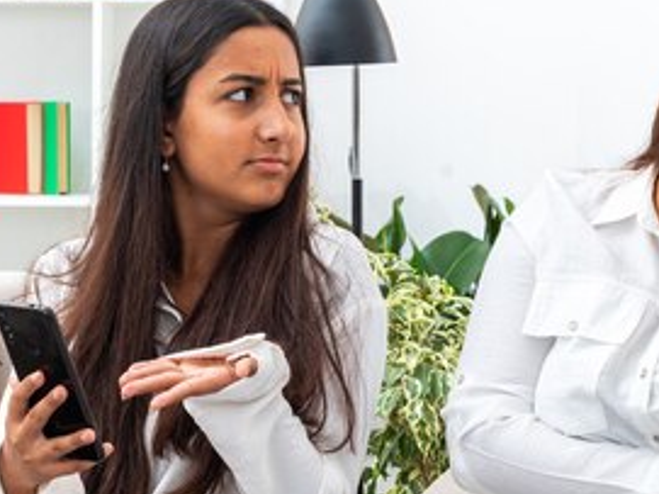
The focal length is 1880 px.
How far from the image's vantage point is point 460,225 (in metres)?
4.08

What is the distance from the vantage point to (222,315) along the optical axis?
2.09m

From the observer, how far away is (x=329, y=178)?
4.09 meters

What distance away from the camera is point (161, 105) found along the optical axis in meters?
2.11

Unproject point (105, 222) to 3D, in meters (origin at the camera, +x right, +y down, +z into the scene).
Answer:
(-0.25, -0.03, 2.14)

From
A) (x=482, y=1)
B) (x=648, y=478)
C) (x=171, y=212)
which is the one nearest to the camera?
(x=648, y=478)

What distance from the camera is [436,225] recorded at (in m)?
4.07

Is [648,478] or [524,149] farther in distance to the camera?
[524,149]

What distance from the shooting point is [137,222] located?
2.12 meters

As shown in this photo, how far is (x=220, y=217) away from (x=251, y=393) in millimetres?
323

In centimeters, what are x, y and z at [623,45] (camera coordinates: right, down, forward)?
(62, -43, 398)

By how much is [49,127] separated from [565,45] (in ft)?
3.66

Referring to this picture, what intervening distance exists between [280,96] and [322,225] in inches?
7.3

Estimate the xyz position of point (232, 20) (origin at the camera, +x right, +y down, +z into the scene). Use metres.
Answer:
(-0.11, -0.25, 2.10)

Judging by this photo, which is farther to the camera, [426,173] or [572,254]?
[426,173]

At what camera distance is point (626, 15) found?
3.97m

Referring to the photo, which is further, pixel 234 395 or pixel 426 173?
pixel 426 173

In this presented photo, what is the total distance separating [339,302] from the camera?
6.90 ft

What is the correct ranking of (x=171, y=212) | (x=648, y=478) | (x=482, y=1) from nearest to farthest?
1. (x=648, y=478)
2. (x=171, y=212)
3. (x=482, y=1)

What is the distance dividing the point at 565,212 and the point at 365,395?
0.30m

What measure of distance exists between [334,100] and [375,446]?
118cm

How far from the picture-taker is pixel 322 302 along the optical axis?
2.09 m

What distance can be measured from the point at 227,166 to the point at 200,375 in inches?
12.1
